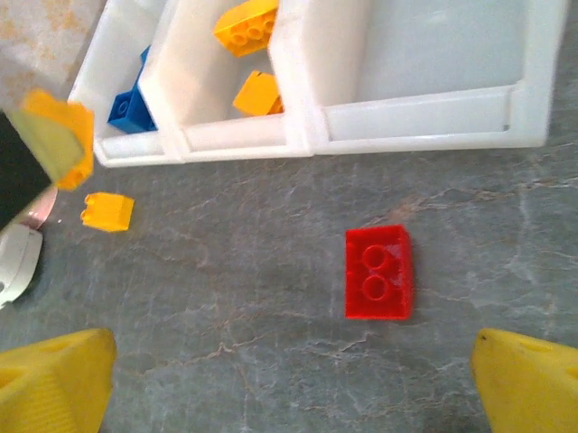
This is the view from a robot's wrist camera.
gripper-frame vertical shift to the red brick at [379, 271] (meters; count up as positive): -0.036
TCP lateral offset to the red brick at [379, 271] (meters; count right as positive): +0.045
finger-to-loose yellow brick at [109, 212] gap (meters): 0.300
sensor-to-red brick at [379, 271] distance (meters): 0.184
